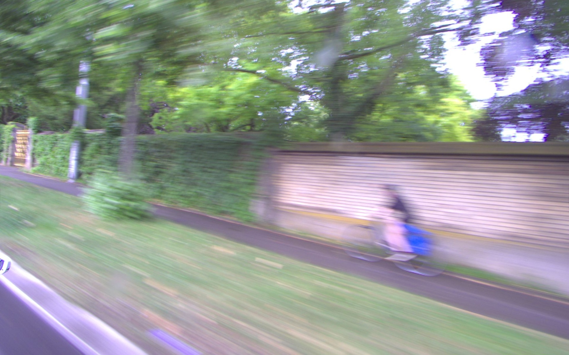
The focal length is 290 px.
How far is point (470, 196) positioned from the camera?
5.98m

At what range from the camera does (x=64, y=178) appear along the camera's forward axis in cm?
1492

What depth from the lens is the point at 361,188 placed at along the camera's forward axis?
7.15m

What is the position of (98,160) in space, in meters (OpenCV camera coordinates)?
(-8.28, -1.05, 12.94)

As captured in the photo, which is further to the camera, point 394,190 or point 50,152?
point 50,152

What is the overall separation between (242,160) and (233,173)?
0.51 m

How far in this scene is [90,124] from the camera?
55.0 ft

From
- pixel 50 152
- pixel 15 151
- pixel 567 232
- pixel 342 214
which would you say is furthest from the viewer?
pixel 15 151

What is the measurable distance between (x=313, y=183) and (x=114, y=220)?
470 cm

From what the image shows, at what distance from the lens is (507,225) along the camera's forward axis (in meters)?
5.64

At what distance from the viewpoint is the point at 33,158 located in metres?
17.5

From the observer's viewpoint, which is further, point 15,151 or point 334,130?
point 15,151

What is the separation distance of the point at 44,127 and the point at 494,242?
895 inches

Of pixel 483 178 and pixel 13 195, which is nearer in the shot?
pixel 483 178

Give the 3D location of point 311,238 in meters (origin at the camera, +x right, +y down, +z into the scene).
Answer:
(0.66, 1.29, 7.36)

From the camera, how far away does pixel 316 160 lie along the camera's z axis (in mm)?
7841

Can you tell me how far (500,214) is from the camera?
5718mm

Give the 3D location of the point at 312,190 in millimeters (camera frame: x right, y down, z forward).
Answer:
(715, 129, 7859)

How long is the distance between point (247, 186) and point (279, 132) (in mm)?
1847

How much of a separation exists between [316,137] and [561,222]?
21084 millimetres

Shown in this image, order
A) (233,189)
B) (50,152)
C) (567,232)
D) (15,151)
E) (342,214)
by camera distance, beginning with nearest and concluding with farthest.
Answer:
1. (567,232)
2. (342,214)
3. (233,189)
4. (50,152)
5. (15,151)

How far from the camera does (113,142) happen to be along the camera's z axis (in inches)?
504

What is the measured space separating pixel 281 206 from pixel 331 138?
2.78m
